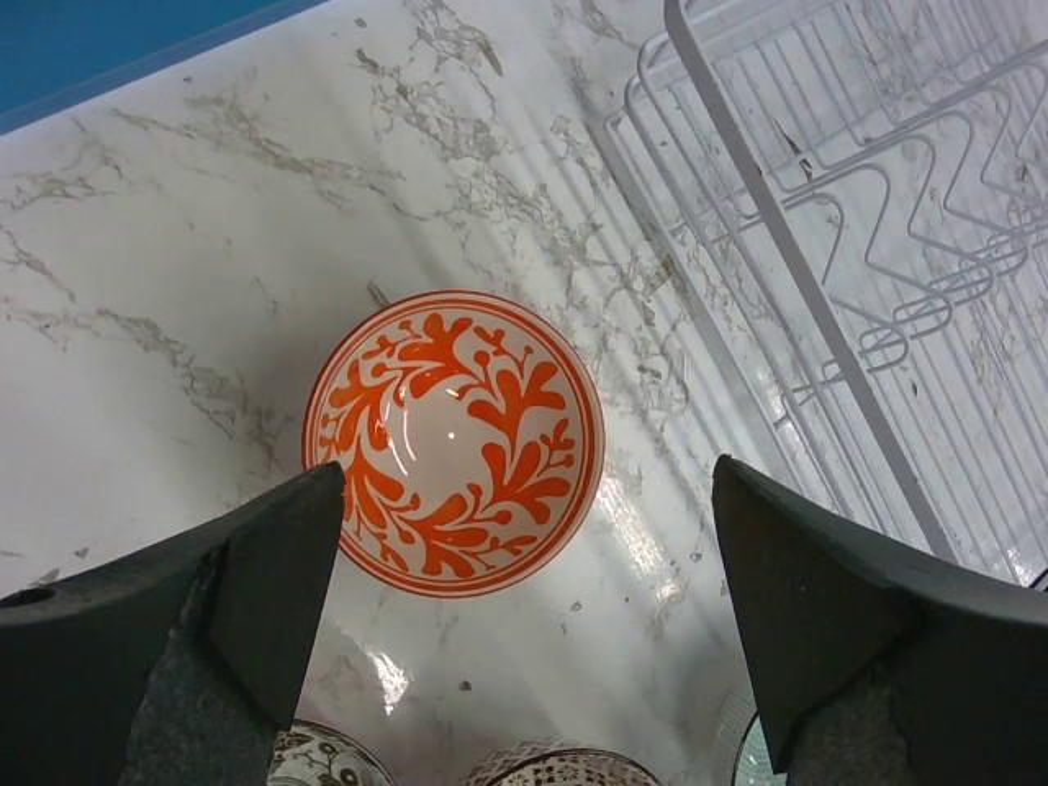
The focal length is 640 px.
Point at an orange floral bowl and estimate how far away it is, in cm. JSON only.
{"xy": [454, 444], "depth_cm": 28.6}
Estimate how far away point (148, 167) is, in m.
0.263
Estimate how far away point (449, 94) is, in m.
0.303
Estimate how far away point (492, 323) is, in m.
0.258
